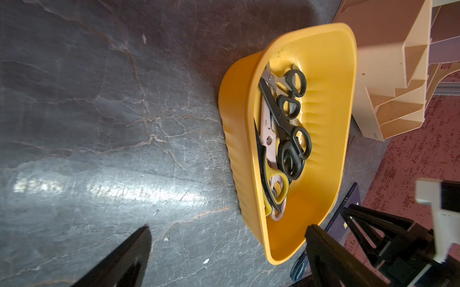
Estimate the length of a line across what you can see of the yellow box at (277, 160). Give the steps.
Real span ≈ 20.2 cm
Edges: (266, 256), (294, 31)
Span in the image = √((294 − 266)² + (256 − 31)²) = 227 px
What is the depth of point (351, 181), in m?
0.50
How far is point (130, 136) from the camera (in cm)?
13.3
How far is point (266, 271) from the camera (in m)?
0.33
